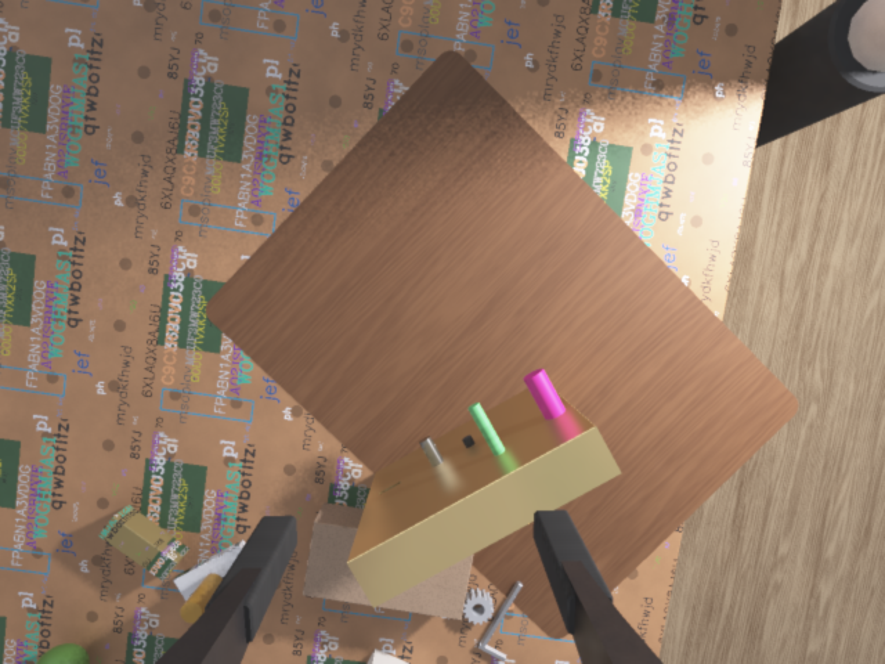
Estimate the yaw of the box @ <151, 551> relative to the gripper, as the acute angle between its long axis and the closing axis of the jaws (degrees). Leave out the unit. 39
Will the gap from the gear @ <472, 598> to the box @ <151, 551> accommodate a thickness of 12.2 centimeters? Yes
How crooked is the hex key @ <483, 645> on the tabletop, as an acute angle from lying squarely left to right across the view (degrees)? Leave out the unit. 60
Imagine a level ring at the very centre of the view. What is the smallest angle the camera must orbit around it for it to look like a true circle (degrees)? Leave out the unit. 5
